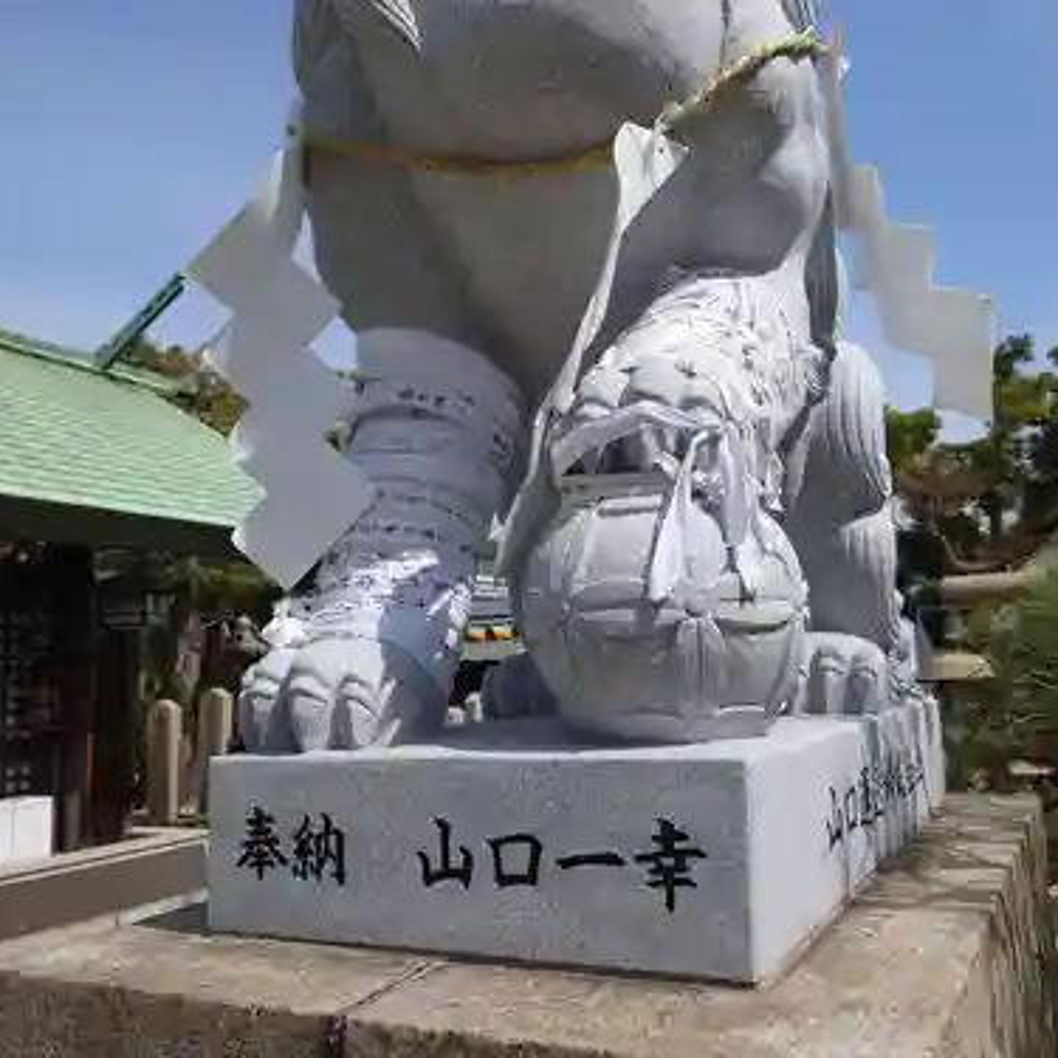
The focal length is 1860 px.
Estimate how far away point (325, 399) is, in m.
2.838
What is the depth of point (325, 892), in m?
2.497
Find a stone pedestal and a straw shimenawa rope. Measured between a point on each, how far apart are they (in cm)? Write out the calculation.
Stone pedestal: at (571, 844), depth ≈ 236.8 cm
Straw shimenawa rope: at (582, 156), depth ≈ 285.2 cm
Gap in the image plane ≈ 97.1 cm
Depth gap = 285.2 - 236.8 = 48.4 cm
Distance = sqrt(gap in the image plane^2 + depth gap^2) = sqrt(97.1^2 + 48.4^2) = 108.5 cm
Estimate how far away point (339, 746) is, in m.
2.560
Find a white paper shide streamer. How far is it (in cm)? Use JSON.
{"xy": [283, 382], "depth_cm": 283.8}
